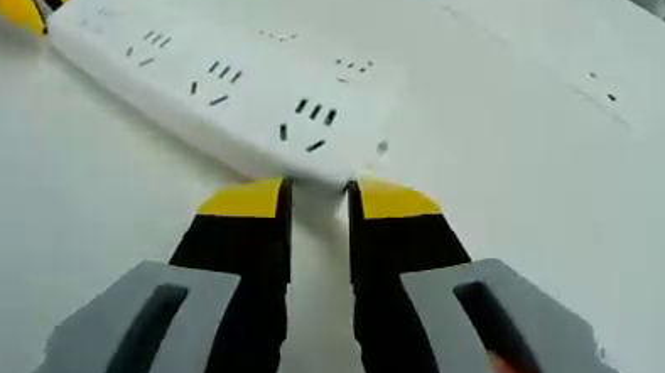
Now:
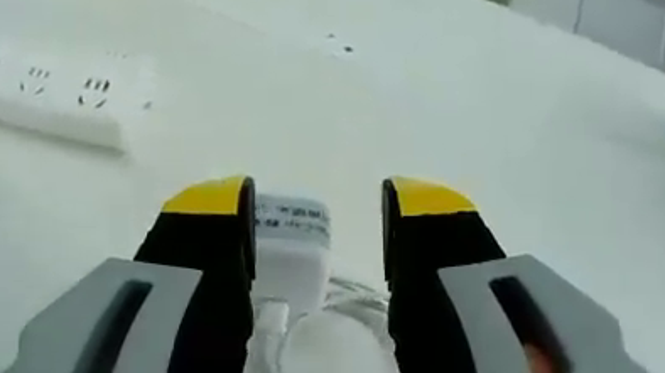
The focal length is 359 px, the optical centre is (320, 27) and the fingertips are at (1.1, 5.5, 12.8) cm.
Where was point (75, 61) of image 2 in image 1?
[284, 66]
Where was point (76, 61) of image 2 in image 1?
[287, 67]
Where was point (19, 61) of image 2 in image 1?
[199, 49]
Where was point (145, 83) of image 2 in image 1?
[384, 114]
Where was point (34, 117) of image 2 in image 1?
[203, 136]
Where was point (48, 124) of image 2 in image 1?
[223, 152]
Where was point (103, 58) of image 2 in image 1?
[330, 68]
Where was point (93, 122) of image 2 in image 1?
[299, 170]
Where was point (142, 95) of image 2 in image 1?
[379, 131]
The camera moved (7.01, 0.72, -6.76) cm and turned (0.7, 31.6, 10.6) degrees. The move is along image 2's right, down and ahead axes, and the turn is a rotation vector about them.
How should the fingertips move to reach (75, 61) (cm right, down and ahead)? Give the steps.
Same point in image 1: (284, 66)
Lens distortion: too large to triangulate
Depth by eye: about 20.7 cm
Right of the camera: about -17.1 cm
Down from the camera: about 2.4 cm
From the fingertips = (right, down, depth) - fingertips = (-17.1, 2.4, 20.7) - (1.1, 5.5, 12.8) = (-18.2, -3.1, 7.9) cm
Between the fingers? no
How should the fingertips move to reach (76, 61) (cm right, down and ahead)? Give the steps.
Same point in image 1: (287, 67)
Lens distortion: too large to triangulate
Depth by eye: about 20.7 cm
Right of the camera: about -16.9 cm
Down from the camera: about 2.4 cm
From the fingertips = (right, down, depth) - fingertips = (-16.9, 2.4, 20.7) - (1.1, 5.5, 12.8) = (-18.0, -3.1, 7.9) cm
Between the fingers? no
